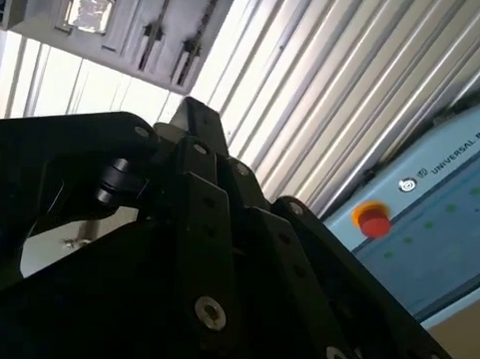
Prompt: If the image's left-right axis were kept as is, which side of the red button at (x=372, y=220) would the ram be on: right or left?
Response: left

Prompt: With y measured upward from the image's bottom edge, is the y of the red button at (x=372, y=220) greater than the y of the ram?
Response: no

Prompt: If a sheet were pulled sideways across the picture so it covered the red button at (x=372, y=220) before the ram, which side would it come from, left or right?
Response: right

